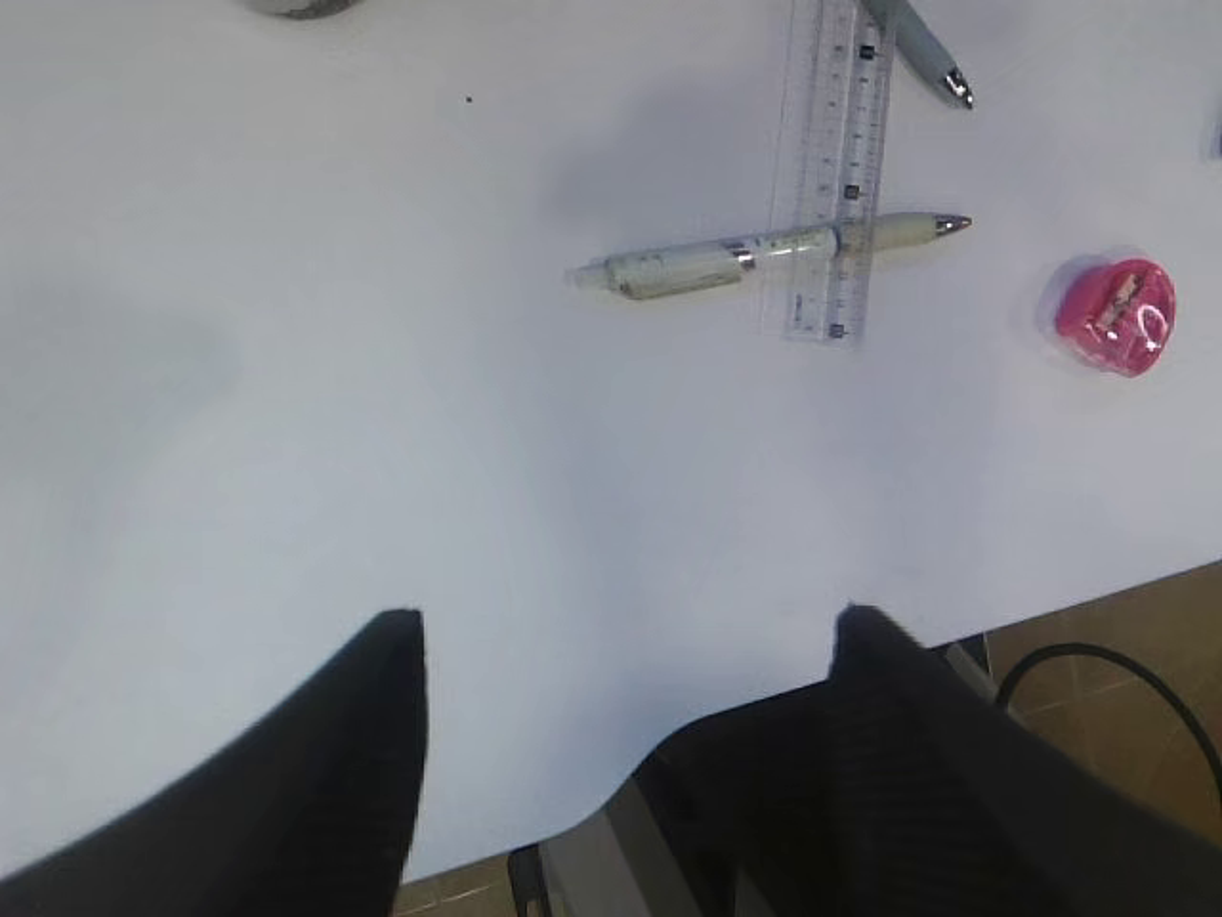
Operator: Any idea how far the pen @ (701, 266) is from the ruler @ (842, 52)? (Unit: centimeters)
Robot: ~10 cm
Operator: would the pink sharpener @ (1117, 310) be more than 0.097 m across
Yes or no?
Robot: no
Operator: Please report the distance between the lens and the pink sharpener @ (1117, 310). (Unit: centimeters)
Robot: ~35 cm
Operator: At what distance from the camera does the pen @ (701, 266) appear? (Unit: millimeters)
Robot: ~333 mm
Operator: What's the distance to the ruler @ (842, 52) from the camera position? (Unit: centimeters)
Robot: ~34 cm
